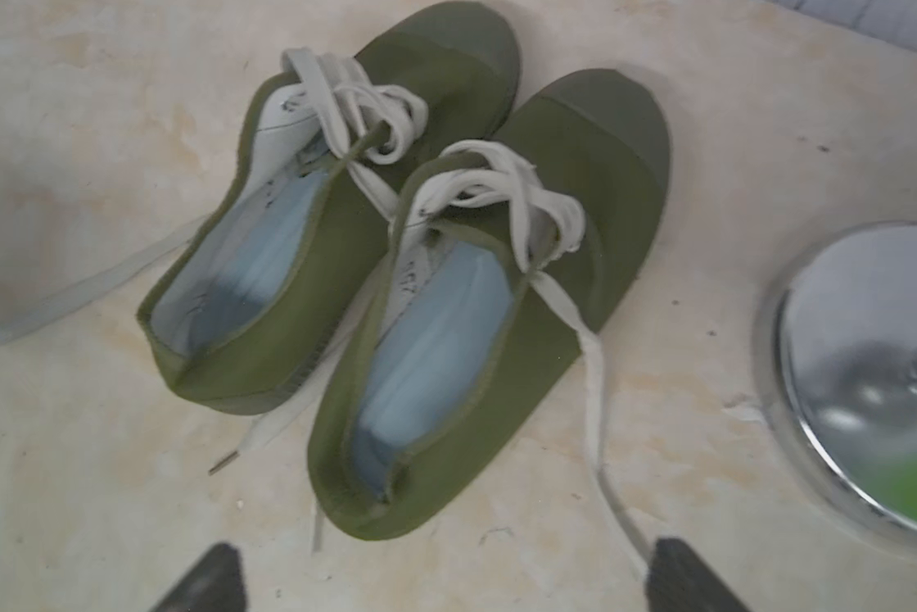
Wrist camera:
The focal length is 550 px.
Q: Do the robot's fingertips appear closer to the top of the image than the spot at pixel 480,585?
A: Yes.
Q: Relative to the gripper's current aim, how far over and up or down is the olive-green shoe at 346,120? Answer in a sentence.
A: Aligning the claw with the olive-green shoe at 346,120 in the tool frame takes 5.0 centimetres left and 1.6 centimetres up.
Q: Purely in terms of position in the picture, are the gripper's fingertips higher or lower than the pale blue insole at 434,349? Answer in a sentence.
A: In the picture, the gripper's fingertips appear lower than the pale blue insole at 434,349.
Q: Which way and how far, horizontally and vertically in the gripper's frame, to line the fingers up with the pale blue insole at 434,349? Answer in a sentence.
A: It's 1.0 centimetres left and 9.0 centimetres down in the gripper's frame.
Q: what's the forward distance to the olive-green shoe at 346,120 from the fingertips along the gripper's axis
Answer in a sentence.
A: For the fingertips to be even with the olive-green shoe at 346,120, the arm must advance 18.7 centimetres.
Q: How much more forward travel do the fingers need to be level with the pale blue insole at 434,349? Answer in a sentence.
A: Moving straight along its axis, the tool tip reaches the level of the pale blue insole at 434,349 after 16.7 centimetres.
